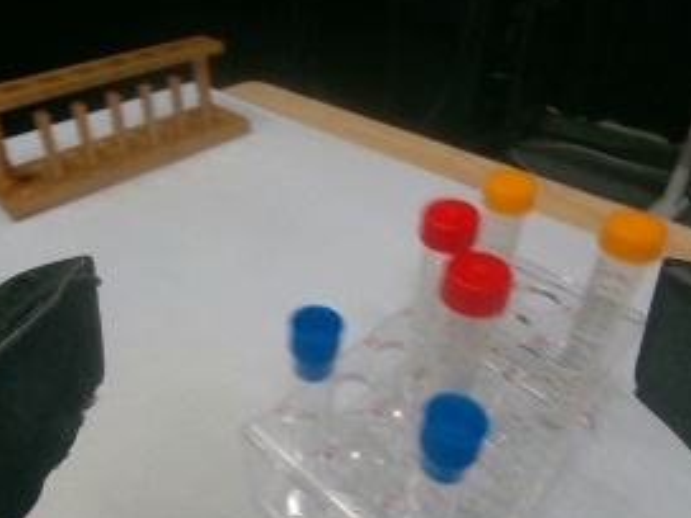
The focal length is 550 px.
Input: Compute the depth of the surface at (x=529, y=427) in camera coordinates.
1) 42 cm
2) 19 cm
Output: 2) 19 cm
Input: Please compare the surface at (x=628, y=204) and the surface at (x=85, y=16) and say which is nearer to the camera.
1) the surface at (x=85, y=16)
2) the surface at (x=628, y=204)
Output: 1) the surface at (x=85, y=16)
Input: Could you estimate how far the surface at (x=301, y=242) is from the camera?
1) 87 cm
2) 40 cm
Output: 2) 40 cm
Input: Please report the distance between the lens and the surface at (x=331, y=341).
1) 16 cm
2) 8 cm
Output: 1) 16 cm
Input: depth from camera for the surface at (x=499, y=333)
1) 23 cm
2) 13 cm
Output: 1) 23 cm
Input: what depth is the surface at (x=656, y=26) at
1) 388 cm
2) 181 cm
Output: 2) 181 cm
